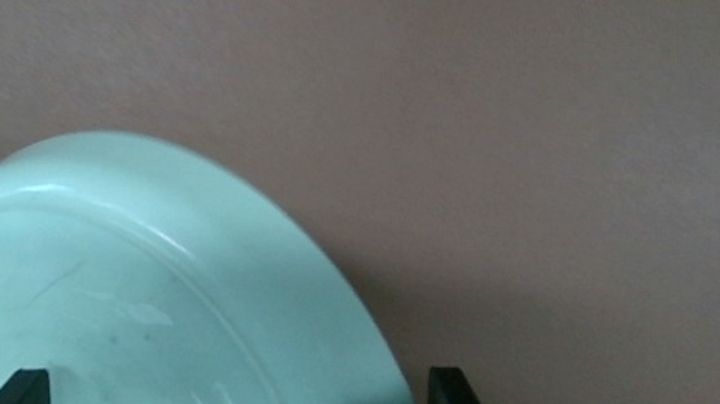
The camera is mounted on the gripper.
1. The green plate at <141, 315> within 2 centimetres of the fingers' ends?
nope
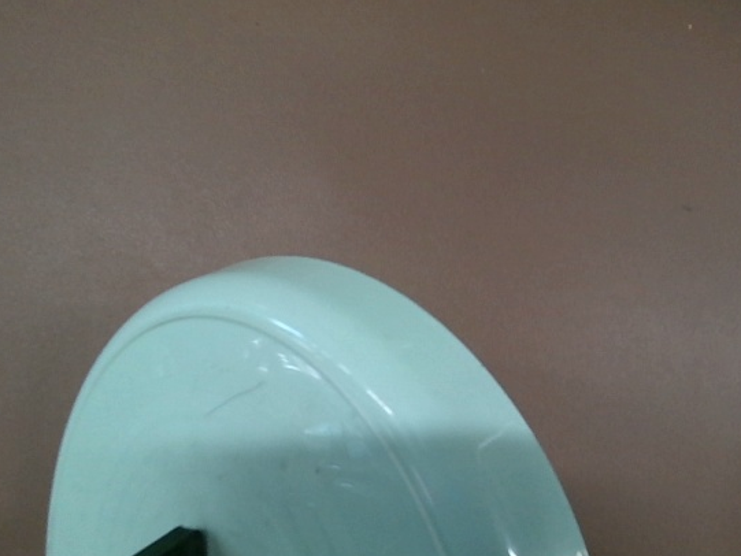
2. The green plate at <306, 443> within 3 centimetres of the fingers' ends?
nope
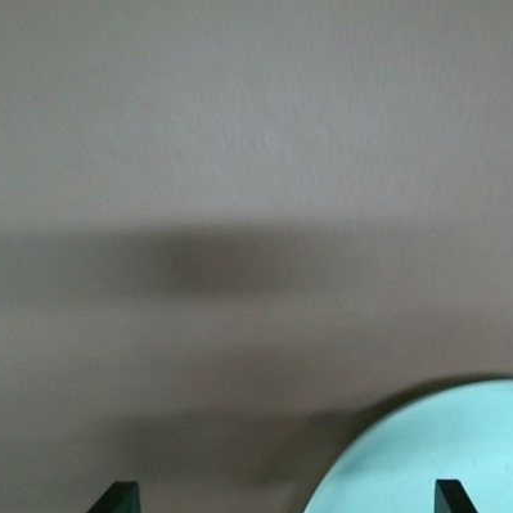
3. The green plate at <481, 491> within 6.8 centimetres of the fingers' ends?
nope
